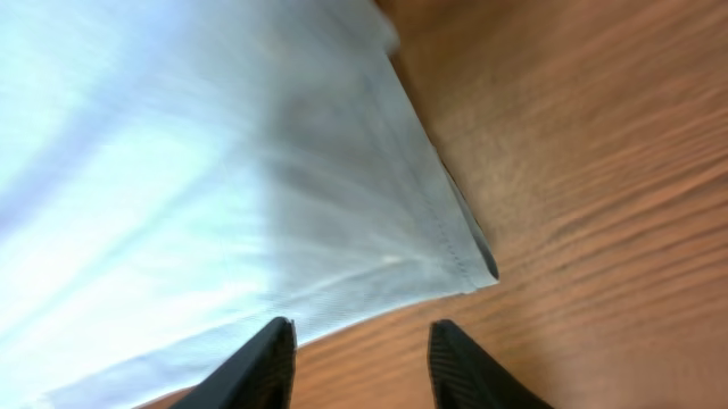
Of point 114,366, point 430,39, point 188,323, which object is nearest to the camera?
point 430,39

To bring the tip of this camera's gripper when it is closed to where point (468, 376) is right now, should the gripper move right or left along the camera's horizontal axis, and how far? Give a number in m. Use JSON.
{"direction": "right", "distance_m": 0.020}

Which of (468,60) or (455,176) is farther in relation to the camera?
(455,176)

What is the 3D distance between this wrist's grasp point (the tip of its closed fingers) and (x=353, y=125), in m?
0.066

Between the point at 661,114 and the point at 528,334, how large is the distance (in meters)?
0.112

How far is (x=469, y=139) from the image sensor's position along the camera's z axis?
0.403 ft

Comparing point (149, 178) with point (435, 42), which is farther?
point (149, 178)

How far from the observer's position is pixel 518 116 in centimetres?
11.8

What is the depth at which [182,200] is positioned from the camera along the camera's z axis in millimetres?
140

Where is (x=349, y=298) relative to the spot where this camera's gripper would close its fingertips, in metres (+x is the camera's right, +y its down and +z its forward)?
(-0.005, 0.008, 0.072)

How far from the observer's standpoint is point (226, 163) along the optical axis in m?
0.130

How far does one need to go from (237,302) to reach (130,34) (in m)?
0.115

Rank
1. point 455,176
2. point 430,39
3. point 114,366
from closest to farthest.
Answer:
point 430,39
point 455,176
point 114,366

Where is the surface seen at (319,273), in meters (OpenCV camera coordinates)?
(-0.018, 0.030, 0.159)

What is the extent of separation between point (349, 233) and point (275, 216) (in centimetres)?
2.9

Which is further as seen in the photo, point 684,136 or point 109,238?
point 109,238

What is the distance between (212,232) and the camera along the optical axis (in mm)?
148

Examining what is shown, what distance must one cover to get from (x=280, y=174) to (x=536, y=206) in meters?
0.095

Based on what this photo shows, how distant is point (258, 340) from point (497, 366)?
47 millimetres

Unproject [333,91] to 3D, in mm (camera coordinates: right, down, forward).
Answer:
(-8, -35, 115)

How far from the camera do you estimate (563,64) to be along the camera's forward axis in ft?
0.357

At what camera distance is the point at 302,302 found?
16.9 cm

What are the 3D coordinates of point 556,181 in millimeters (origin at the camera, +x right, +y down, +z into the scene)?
(70, -8, 131)

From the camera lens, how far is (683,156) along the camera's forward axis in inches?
4.87

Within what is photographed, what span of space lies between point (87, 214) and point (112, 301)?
0.052m

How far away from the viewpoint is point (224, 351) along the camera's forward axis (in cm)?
19.2

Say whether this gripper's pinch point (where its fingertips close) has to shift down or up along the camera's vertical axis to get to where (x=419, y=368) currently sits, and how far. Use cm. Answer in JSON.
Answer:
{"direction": "down", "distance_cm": 5.3}
